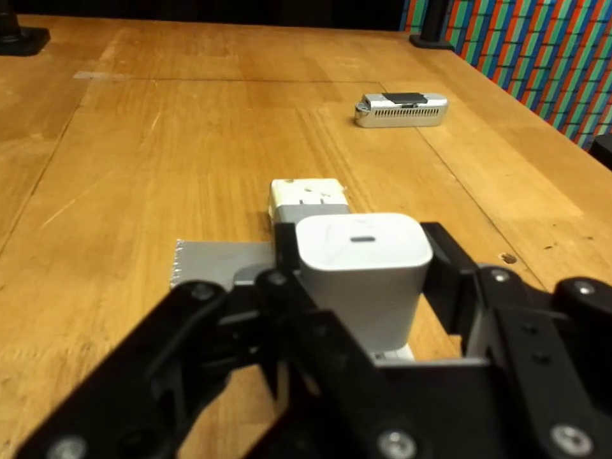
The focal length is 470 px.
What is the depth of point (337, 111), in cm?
45.6
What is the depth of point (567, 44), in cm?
91.9
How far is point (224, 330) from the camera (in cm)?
11.4
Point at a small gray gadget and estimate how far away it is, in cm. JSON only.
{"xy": [389, 109], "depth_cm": 42.1}
